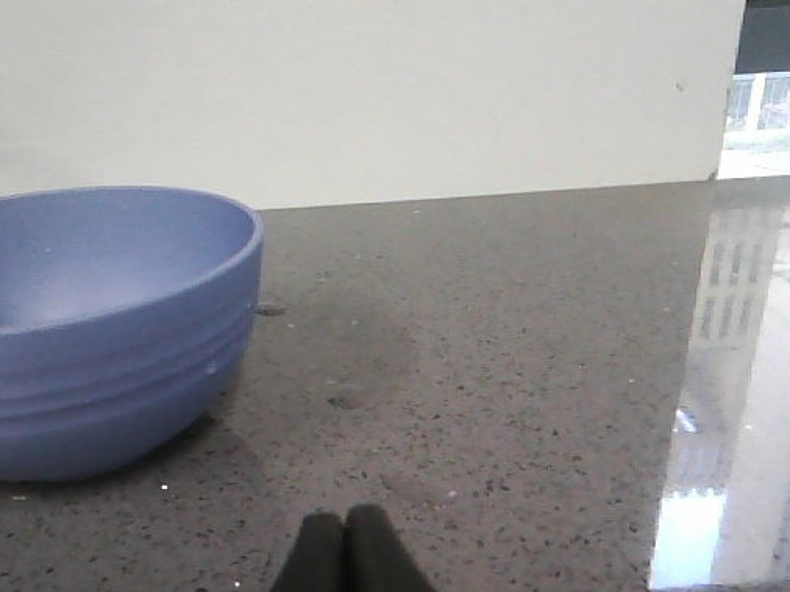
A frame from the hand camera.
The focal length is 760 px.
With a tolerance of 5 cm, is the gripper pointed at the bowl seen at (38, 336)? no
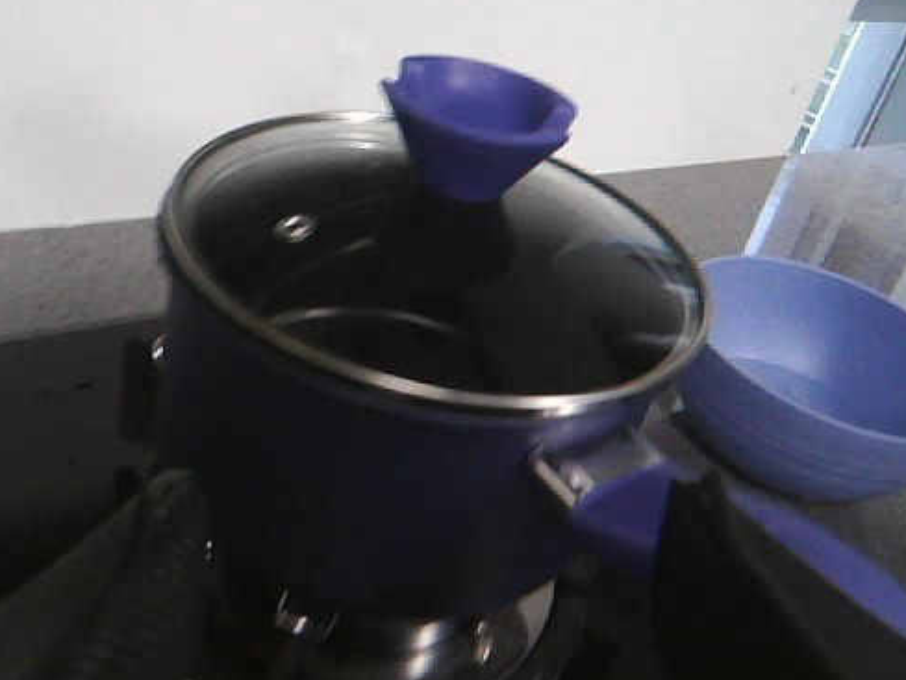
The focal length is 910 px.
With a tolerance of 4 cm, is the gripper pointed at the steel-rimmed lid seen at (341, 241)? yes
